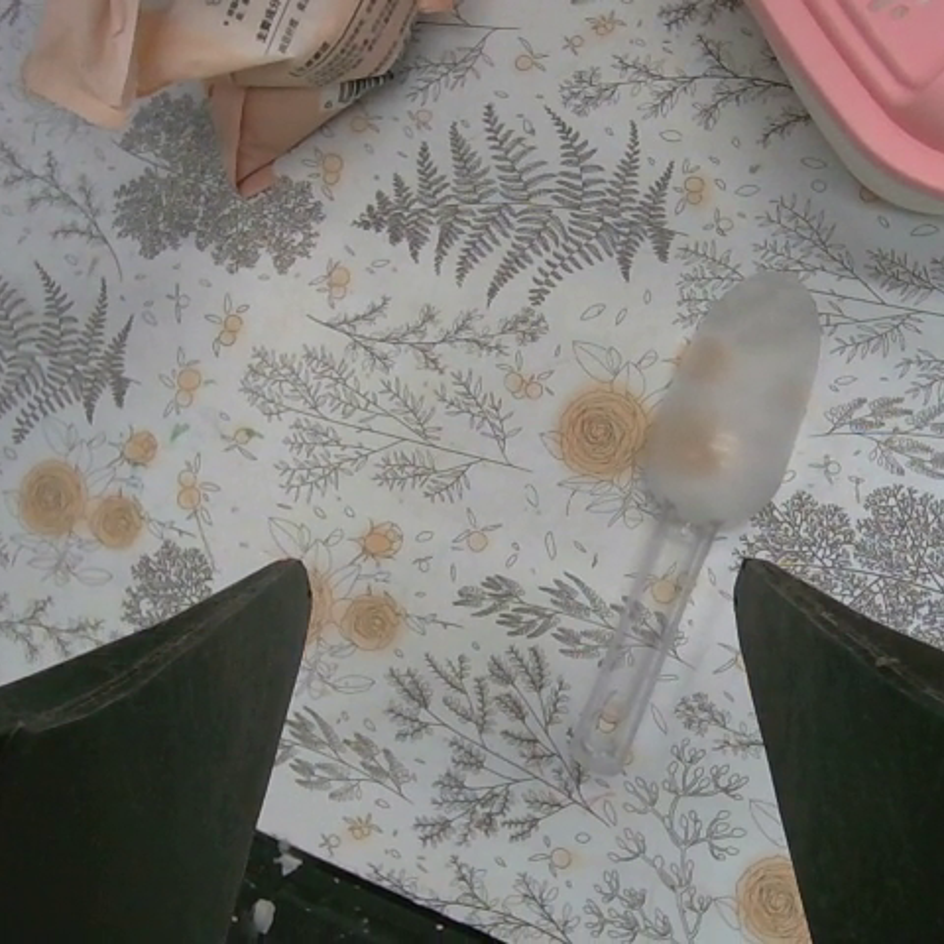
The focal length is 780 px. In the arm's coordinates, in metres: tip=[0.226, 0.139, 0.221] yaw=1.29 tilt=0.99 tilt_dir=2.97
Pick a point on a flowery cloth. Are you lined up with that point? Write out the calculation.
Flowery cloth: pixel (384, 372)
Spot straight below the gripper: (604, 571)
Error right in the picture ≈ -0.106 m
Error up in the picture ≈ 0.095 m
Picture right, in the arm's axes = (cos(yaw), sin(yaw)) = (cos(1.29), sin(1.29)) = (0.277, 0.961)
Picture up, in the arm's axes = (-sin(yaw), cos(yaw)) = (-0.961, 0.277)
Move = error right × picture right + error up × picture up = -0.106 × (0.277, 0.961) + 0.095 × (-0.961, 0.277) = (-0.121, -0.076) m
Target = tip + move = (0.226, 0.139) + (-0.121, -0.076) = (0.105, 0.063) m
Length of the move = √((-0.121)² + (-0.076)²) = 0.143 m
Lined up (within 0.02 m)? 0.143 ≥ 0.02, so no
